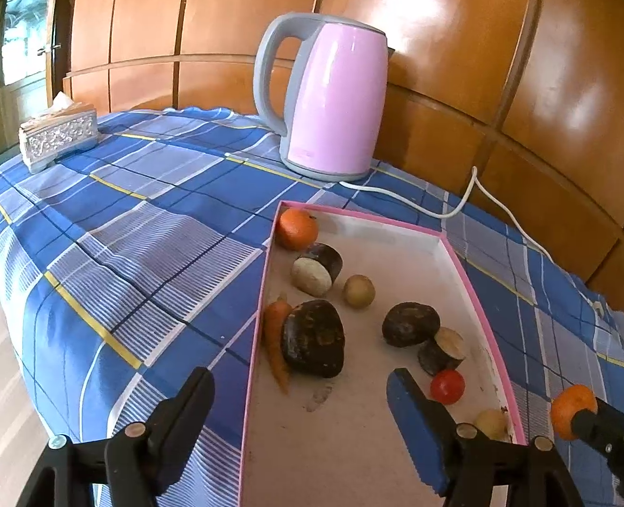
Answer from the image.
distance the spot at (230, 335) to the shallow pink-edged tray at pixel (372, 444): 12 cm
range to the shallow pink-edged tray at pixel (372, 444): 15 cm
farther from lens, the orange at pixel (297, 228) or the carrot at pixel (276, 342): the orange
